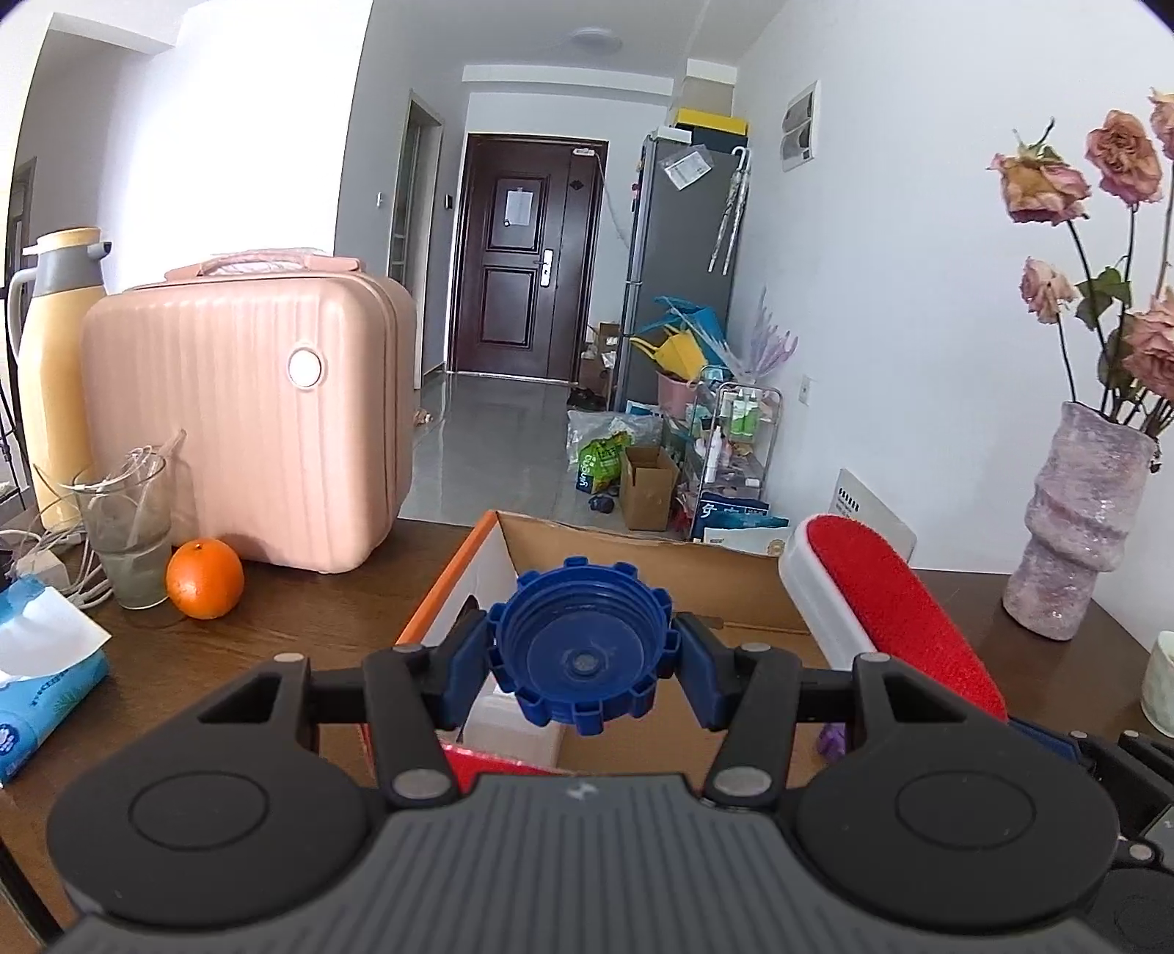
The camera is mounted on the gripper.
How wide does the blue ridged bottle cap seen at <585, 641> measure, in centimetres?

~4.9 centimetres

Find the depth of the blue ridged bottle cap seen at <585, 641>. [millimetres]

~149 millimetres

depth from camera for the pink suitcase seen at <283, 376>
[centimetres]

~33.5 centimetres

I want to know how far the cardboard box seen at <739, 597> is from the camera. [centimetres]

~41.2 centimetres

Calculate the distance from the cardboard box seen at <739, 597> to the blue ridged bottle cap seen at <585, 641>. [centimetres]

~29.3 centimetres

